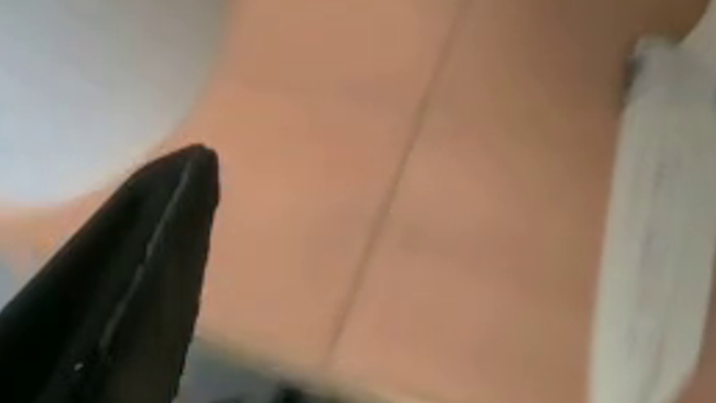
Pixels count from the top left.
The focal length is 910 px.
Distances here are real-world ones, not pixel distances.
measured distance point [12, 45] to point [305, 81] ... 0.122m.
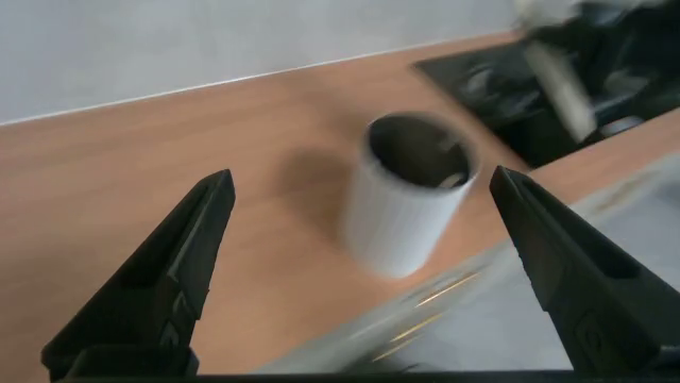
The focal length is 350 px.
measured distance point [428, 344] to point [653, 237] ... 1.385m.
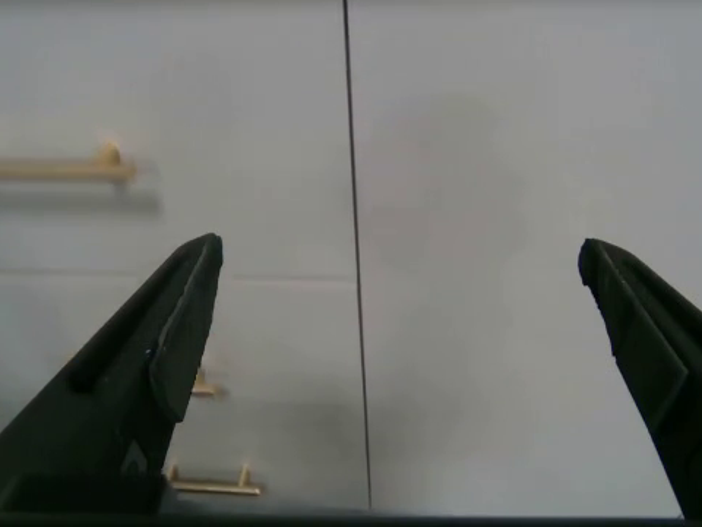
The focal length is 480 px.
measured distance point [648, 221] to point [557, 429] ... 0.266m.
